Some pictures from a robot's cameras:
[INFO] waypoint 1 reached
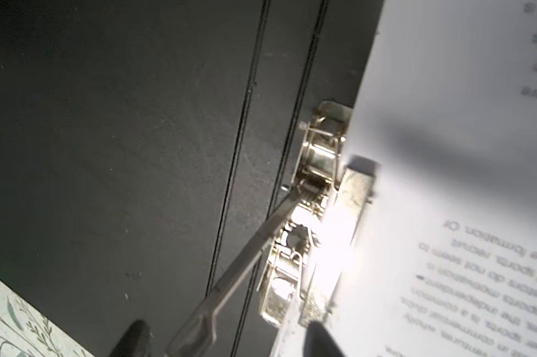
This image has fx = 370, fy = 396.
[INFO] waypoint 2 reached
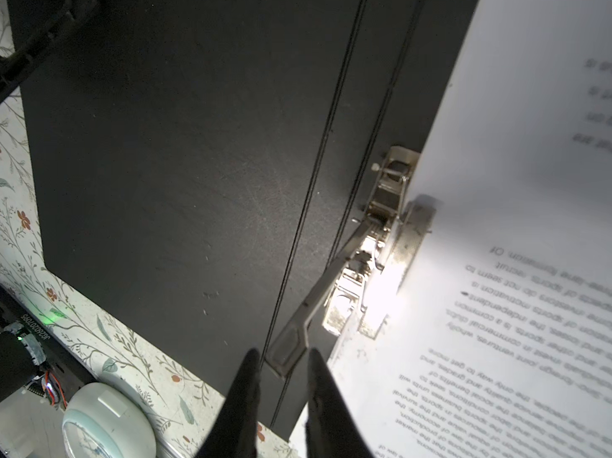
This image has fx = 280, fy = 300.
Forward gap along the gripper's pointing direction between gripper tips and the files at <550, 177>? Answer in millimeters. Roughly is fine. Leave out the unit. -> 28
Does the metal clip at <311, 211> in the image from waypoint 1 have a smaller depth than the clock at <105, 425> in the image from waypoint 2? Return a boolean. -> True
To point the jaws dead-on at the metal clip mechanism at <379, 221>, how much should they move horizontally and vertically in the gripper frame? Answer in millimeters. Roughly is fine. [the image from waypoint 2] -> right: 44 and up: 25
